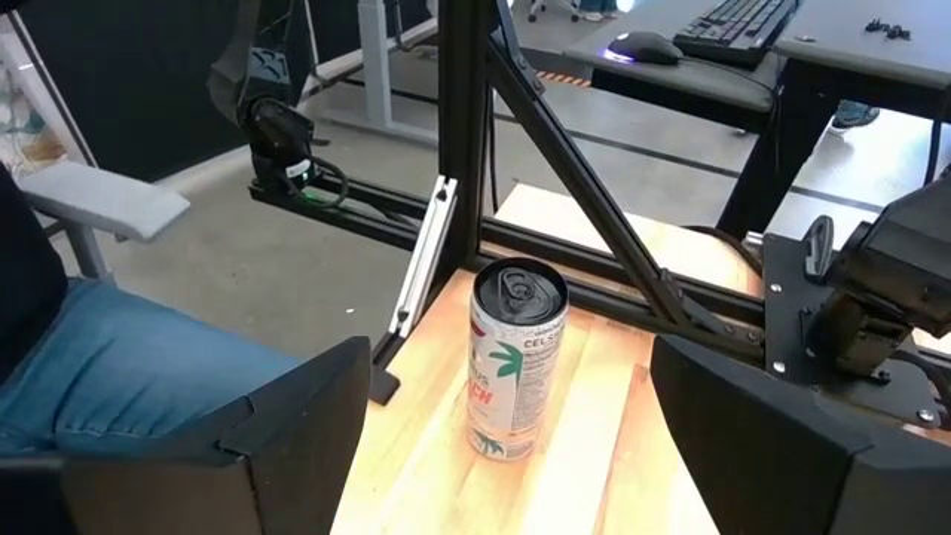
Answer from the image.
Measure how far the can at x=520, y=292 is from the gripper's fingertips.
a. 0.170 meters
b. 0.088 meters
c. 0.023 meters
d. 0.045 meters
a. 0.170 meters
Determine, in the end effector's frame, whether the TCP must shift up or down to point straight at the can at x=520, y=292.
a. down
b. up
a. down
